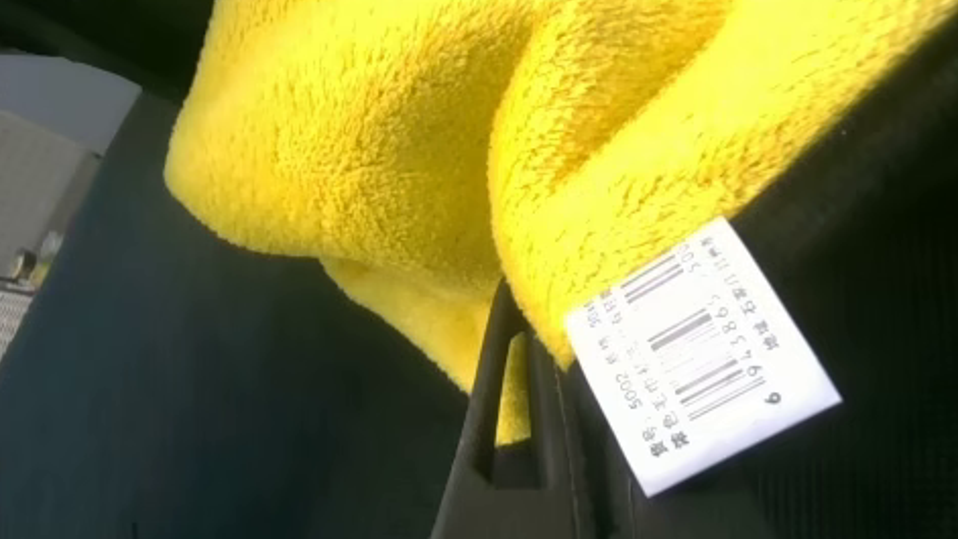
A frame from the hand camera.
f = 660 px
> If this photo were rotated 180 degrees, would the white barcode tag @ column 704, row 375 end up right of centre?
no
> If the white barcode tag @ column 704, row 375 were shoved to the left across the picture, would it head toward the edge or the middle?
the middle
